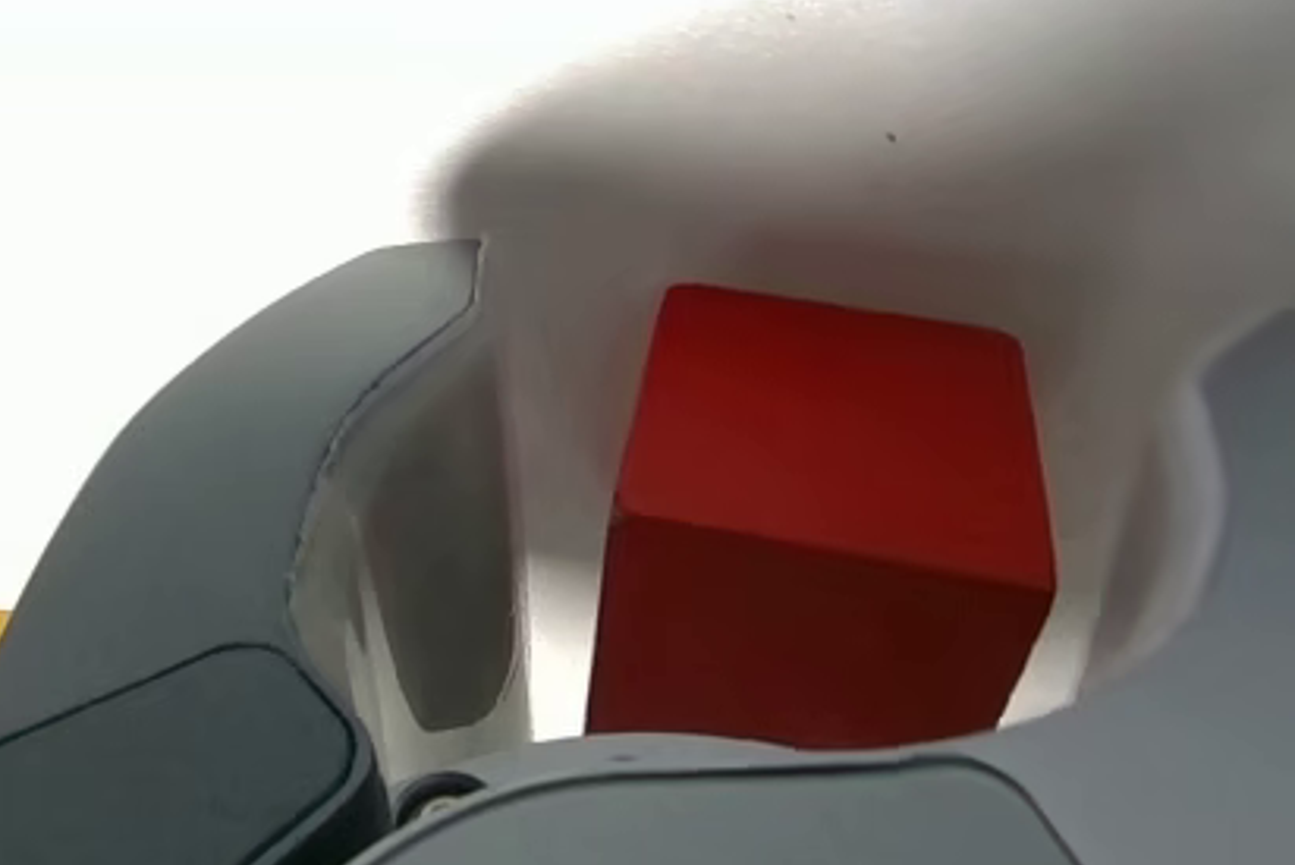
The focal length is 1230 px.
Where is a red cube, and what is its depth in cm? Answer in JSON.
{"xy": [828, 577], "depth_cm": 11.3}
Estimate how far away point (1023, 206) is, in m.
0.128
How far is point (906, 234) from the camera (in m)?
0.133
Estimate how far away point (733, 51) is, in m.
0.126
